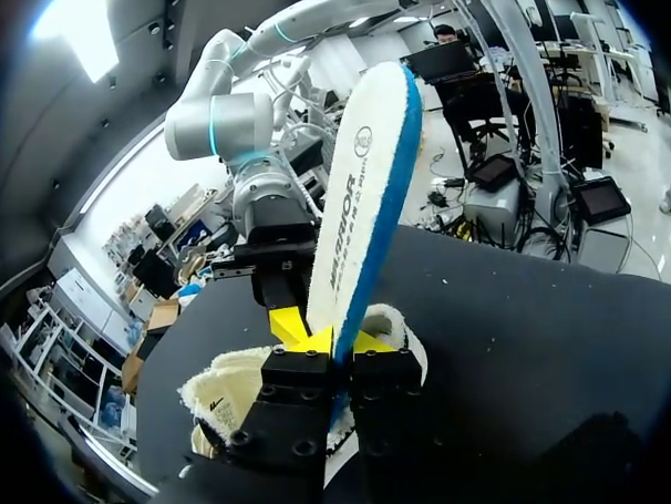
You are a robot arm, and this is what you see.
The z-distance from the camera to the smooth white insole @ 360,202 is 7 centimeters.
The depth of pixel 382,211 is 6 centimeters.
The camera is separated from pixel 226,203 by 110 centimeters.
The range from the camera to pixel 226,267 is 18 centimeters.
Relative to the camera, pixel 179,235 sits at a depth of 354 centimeters.
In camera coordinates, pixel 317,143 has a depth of 129 centimeters.
